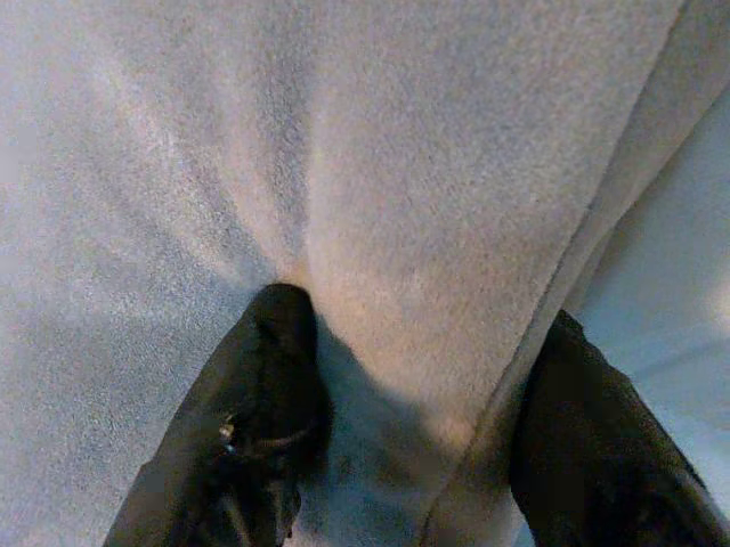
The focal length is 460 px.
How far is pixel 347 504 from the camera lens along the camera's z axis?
0.081 m

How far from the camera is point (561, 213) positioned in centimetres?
5.9

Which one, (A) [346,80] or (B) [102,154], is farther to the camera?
(B) [102,154]

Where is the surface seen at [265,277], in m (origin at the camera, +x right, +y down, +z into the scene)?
(-0.019, 0.001, 0.090)

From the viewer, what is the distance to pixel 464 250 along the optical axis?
62mm

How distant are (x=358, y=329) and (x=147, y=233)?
0.052 m

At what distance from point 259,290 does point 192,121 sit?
3.3 centimetres

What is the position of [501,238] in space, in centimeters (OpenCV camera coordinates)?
(1.8, -0.4, 6.0)

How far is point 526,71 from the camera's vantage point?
0.057 meters

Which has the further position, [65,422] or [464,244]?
[65,422]

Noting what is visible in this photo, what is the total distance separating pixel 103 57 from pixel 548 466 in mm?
100

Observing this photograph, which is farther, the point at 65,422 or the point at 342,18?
the point at 65,422

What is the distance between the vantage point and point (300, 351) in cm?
7.5

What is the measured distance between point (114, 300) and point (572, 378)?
9.1cm

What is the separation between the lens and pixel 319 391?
0.078m

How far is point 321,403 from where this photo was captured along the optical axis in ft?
0.260

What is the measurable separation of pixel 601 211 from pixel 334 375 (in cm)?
4.7

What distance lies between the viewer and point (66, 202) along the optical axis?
0.099 meters

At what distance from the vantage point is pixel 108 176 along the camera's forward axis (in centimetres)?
9.4

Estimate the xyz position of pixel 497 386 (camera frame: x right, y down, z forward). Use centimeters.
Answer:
(2.0, 1.7, 6.9)

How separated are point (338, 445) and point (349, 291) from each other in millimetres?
27
